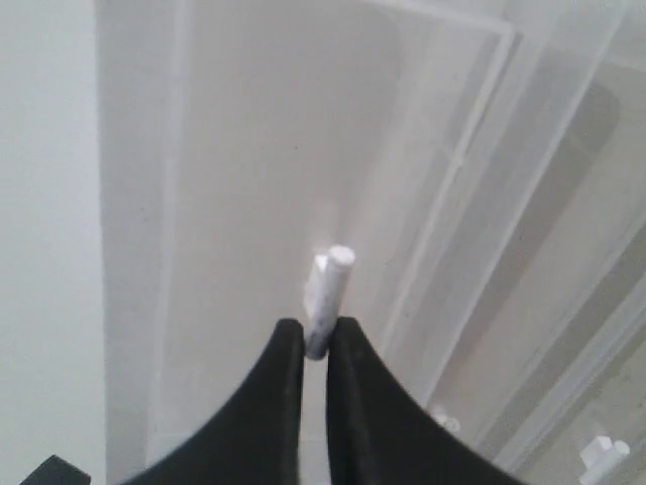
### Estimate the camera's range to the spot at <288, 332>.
10.6 cm.

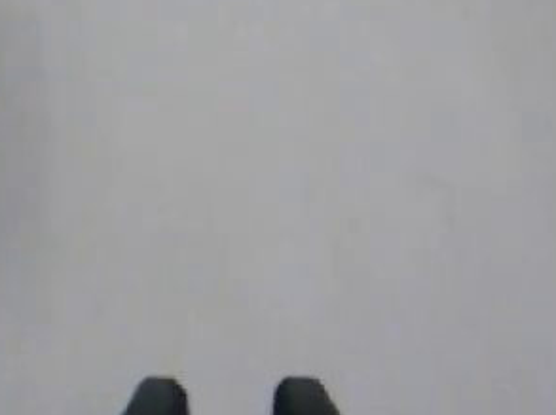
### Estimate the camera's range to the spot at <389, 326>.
26.6 cm.

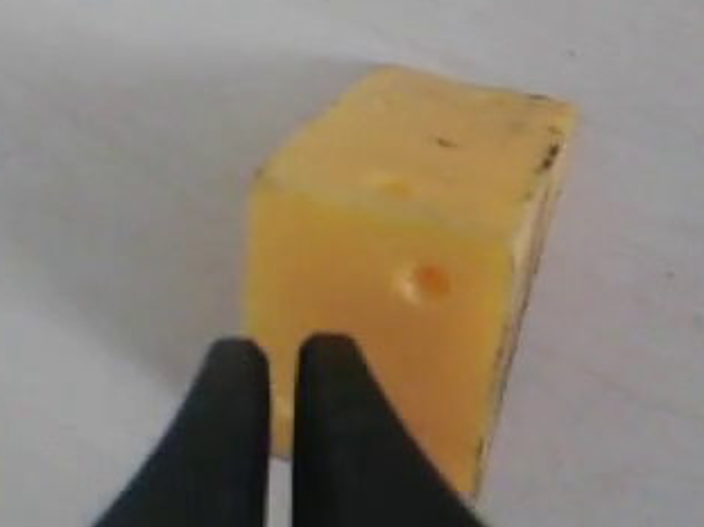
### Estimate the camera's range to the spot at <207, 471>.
9.0 cm.

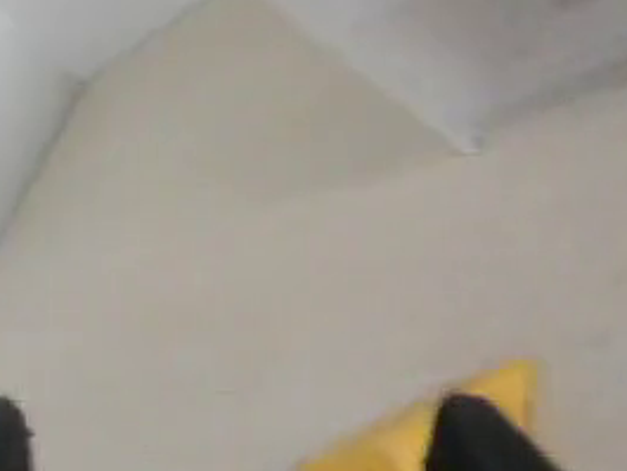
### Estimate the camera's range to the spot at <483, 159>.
41.8 cm.

